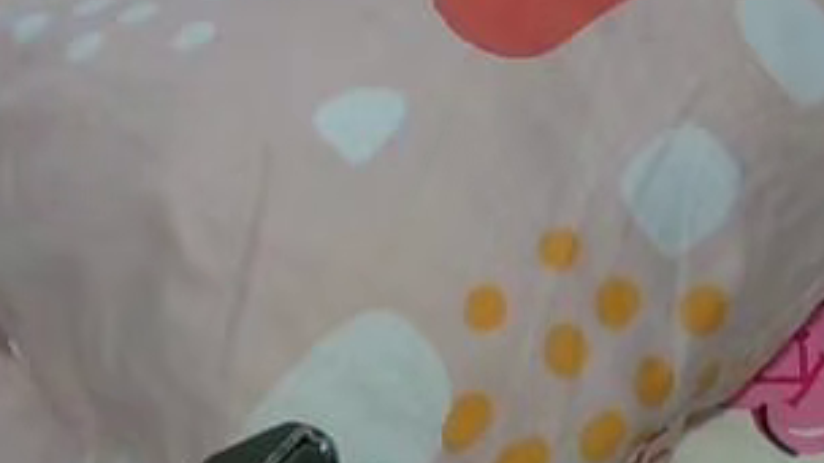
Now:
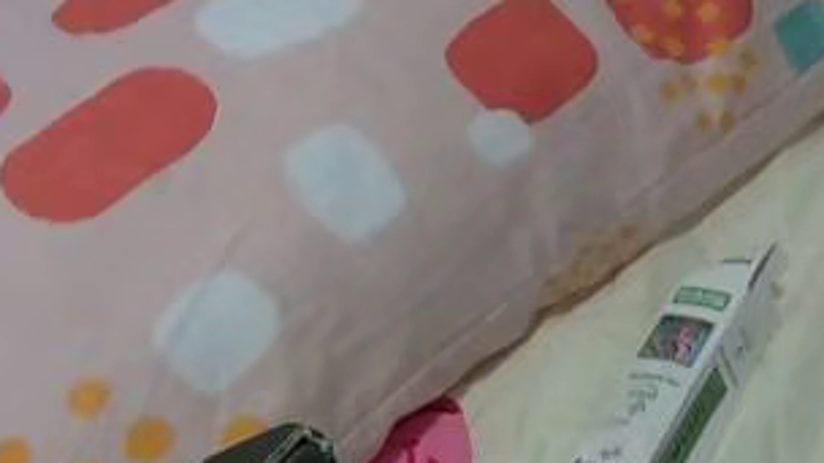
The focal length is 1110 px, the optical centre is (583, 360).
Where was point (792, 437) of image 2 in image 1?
out of view
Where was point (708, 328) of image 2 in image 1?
out of view
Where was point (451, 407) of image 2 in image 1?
out of view
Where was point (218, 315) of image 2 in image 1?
[682, 172]
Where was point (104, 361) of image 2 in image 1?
[574, 211]
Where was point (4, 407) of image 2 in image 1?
[474, 251]
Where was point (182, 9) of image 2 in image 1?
out of view
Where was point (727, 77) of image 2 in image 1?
out of view
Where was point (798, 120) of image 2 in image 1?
out of view
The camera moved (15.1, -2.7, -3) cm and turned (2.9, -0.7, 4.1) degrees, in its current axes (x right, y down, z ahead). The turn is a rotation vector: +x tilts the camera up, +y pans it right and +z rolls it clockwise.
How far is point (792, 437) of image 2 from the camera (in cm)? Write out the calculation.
Same point in image 1: out of view, so can't triangulate
Depth ≈ 43.9 cm
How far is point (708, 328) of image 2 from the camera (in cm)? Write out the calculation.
Same point in image 1: out of view, so can't triangulate
Depth ≈ 43.2 cm
